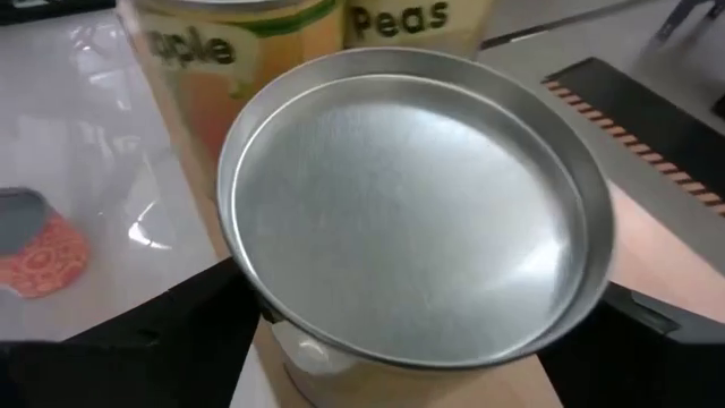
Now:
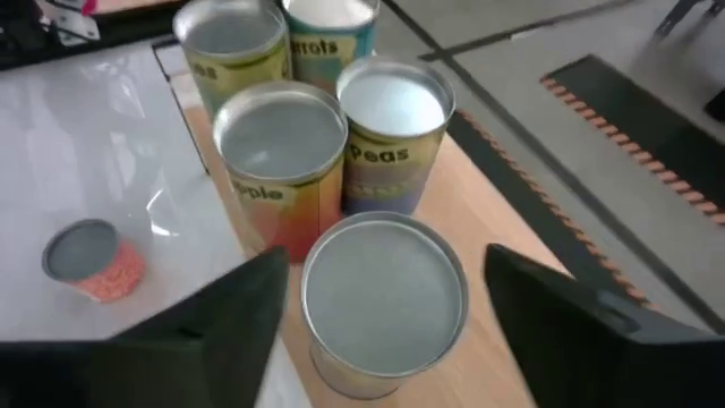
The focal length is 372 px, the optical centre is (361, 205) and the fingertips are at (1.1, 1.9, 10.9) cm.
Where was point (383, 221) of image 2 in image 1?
[404, 76]
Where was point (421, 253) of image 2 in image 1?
[486, 138]
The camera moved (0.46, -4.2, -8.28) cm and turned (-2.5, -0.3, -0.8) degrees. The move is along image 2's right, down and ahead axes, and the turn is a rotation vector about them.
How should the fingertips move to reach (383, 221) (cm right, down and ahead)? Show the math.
In image 1: (404, 76)
Lens distortion: small
Corrected for the turn = (404, 76) rotated by (2.5, 0.3, 0.8) degrees = (409, 58)
Parallax in y = 58 - 221 = -163 px
Pixels from centre = 58 - 205 = -147 px
Depth = (focal length * move down - pixels from centre * move ahead) / parallax = (372 * (-4.2) - (-147) * (-8.28)) / (-163) = (-1562.4 - 1217.16) / (-163) = -2779.56 / (-163) = 17.1 cm
Right of the camera = (x - centre x) * depth / focal length = (383 - 361) * 17.1 / 372 = 1.0 cm
Down from the camera = (y - centre y) * depth / focal length = (221 - 205) * 17.1 / 372 = 0.7 cm
Offset = (right, down, depth) - fingertips = (1.0, 0.7, 17.1) - (1.1, 1.9, 10.9) = (-0.1, -1.2, 6.2) cm
Between the fingers? no
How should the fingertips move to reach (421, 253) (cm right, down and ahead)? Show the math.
In image 1: (486, 138)
Lens distortion: small
Corrected for the turn = (486, 138) rotated by (2.5, 0.3, 0.8) degrees = (490, 123)
Parallax in y = 123 - 253 = -130 px
Pixels from centre = 123 - 205 = -82 px
Depth = (focal length * move down - pixels from centre * move ahead) / parallax = (372 * (-4.2) - (-82) * (-8.28)) / (-130) = (-1562.4 - 678.96) / (-130) = -2241.36 / (-130) = 17.2 cm
Right of the camera = (x - centre x) * depth / focal length = (421 - 361) * 17.2 / 372 = 2.8 cm
Down from the camera = (y - centre y) * depth / focal length = (253 - 205) * 17.2 / 372 = 2.2 cm
Offset = (right, down, depth) - fingertips = (2.8, 2.2, 17.2) - (1.1, 1.9, 10.9) = (1.7, 0.3, 6.3) cm
Between the fingers? no
